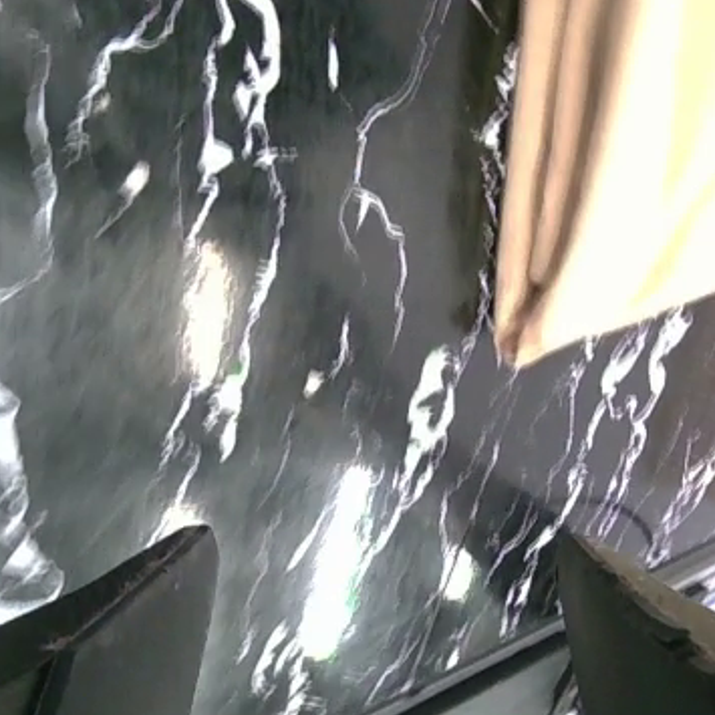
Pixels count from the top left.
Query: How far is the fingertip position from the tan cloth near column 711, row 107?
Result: 20.2 cm
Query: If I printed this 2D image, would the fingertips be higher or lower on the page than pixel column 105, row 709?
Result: higher
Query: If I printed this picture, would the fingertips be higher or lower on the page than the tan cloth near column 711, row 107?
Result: lower
